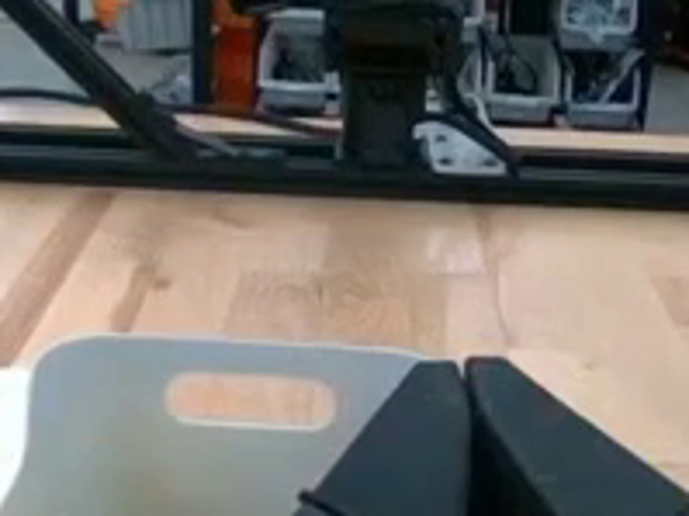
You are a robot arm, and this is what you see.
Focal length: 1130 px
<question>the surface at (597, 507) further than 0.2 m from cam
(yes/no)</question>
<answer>No.</answer>
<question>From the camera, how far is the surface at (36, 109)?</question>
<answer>0.863 m.</answer>
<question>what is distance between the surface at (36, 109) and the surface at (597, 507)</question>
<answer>0.841 m.</answer>
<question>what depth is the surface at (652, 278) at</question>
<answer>0.662 m.</answer>
